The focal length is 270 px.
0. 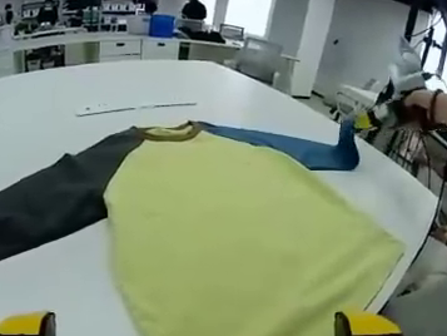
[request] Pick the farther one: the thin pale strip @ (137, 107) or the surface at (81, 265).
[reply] the thin pale strip @ (137, 107)
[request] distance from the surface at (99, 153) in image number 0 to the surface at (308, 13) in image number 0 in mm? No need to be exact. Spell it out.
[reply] four thousand five hundred eighty-seven millimetres
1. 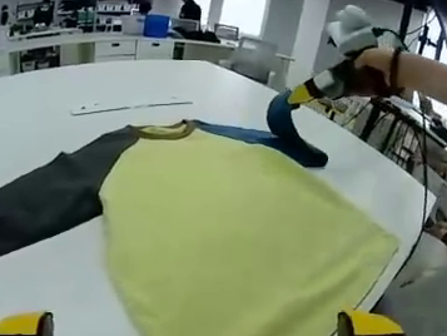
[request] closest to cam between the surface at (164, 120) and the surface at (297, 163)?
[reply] the surface at (297, 163)
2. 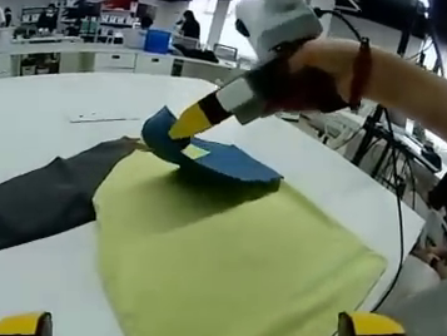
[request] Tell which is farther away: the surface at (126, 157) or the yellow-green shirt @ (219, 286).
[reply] the surface at (126, 157)
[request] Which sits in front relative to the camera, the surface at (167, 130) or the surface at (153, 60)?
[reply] the surface at (167, 130)
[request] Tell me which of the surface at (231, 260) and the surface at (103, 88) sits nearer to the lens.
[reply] the surface at (231, 260)
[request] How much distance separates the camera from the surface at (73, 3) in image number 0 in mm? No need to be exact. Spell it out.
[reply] four thousand two hundred sixty-nine millimetres
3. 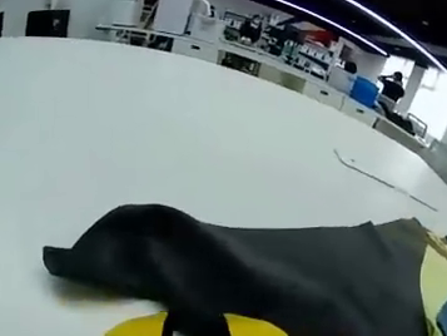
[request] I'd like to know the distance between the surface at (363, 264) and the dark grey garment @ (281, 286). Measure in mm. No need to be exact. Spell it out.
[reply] one hundred eight millimetres
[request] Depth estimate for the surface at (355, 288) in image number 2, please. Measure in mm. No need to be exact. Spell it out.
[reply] two hundred seventy-seven millimetres
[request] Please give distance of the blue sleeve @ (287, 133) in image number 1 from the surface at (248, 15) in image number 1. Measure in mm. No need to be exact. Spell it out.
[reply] five thousand eight hundred ninety-nine millimetres
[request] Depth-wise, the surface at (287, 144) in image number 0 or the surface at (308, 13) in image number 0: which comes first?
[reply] the surface at (287, 144) in image number 0
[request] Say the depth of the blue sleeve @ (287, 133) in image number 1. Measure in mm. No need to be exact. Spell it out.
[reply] four hundred seventy-six millimetres
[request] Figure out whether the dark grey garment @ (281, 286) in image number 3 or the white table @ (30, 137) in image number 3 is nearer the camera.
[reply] the dark grey garment
